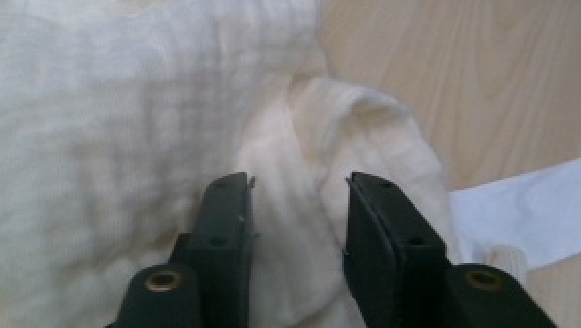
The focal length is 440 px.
Please tell me the depth of the surface at (547, 250) as seen from the camera. In cm, please. Round it. Just the number.
14
Please tell me the depth of the surface at (397, 248) as seen from the camera. In cm, please. Round it. Just the number.
7
Please tell me the depth of the cloth located at (81, 122) as seen from the camera. In cm, please. Round it. Just the number.
9
Please tell me the depth of the surface at (144, 203) as seen from the camera. In cm, please. Round it. Just the number.
9
